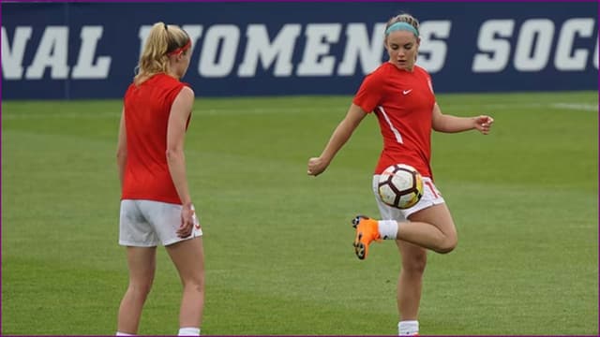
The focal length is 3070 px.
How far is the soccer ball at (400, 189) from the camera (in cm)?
1964.1
